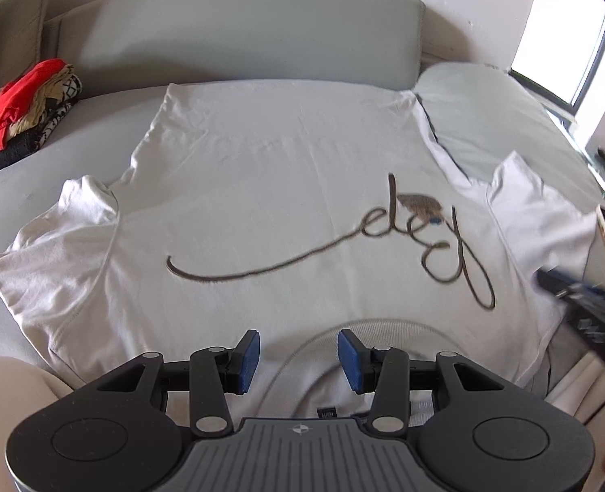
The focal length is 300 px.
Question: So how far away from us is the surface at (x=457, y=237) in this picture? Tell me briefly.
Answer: About 10.0 inches.

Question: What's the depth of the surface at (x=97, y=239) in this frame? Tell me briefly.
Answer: Its depth is about 8.0 inches.

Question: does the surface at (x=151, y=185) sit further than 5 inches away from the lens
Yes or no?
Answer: Yes

